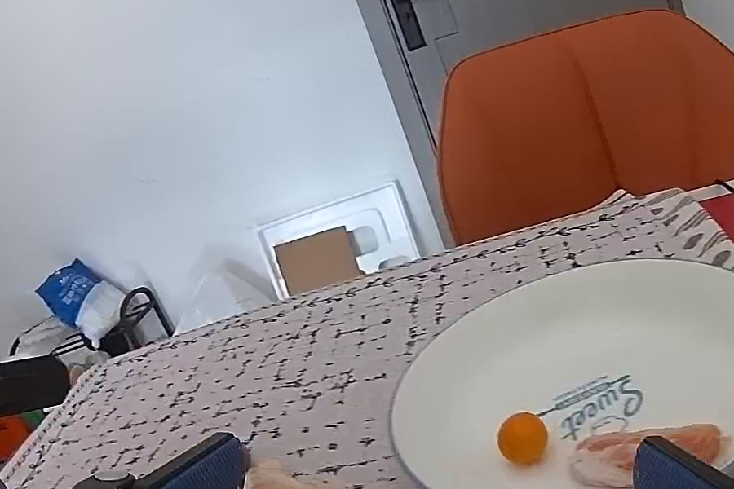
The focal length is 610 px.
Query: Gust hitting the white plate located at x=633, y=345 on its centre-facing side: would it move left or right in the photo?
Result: Right
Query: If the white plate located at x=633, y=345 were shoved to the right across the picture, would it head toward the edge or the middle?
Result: The edge
